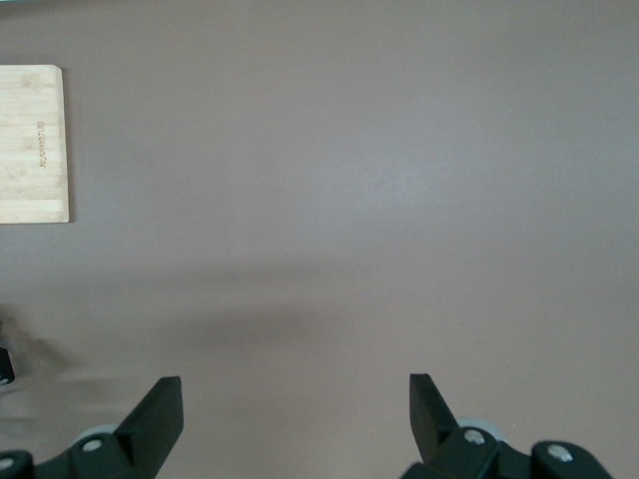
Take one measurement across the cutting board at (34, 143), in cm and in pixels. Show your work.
True size ≈ 23.8 cm
Endpoints: (34, 65), (34, 222)
Size in pixels = 222 - 65 = 157 px
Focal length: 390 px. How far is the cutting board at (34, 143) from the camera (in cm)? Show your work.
Depth = focal length · true size / size in pixels = 390 · 23.8 / 157 = 59.1 cm
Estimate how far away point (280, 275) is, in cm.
60.6
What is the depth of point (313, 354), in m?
0.61
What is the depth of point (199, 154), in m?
0.60
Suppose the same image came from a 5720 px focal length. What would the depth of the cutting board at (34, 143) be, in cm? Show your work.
Depth = focal length · true size / size in pixels = 5720 · 23.8 / 157 = 867.1 cm
